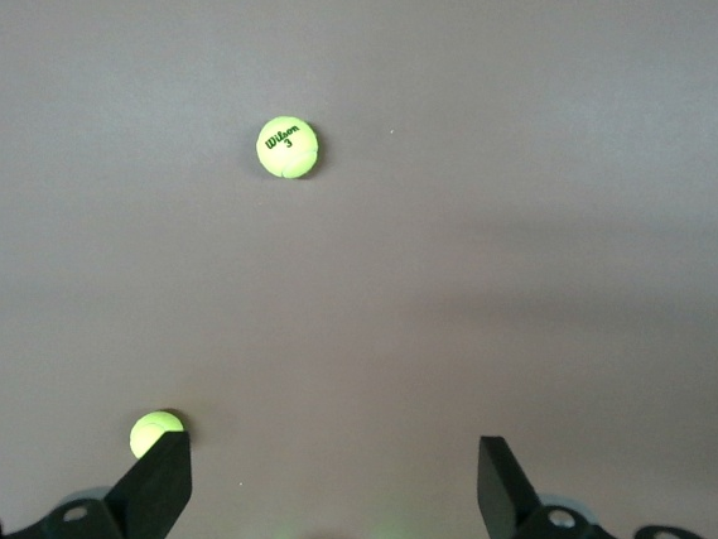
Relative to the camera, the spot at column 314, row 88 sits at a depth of 58.3 cm.
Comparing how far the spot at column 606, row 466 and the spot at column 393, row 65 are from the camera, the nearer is the spot at column 393, row 65.
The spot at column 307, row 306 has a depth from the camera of 64.1 cm.
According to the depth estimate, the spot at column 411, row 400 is 66.4 cm from the camera.
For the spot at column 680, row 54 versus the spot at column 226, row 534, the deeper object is the spot at column 226, row 534.
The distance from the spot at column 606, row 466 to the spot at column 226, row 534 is 56.1 cm.
